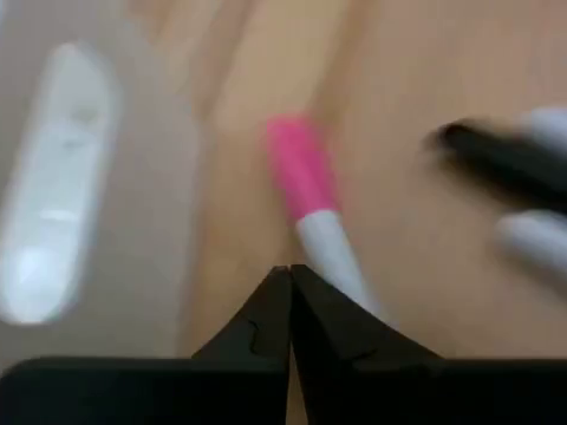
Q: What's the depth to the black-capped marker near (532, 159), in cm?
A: About 10.4 cm
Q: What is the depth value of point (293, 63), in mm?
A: About 146 mm
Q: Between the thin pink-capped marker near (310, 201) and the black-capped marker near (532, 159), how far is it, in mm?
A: About 58 mm
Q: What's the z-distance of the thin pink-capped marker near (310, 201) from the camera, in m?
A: About 0.116 m
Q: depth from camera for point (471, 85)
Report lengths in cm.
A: About 12.0 cm
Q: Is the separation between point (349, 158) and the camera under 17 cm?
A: Yes
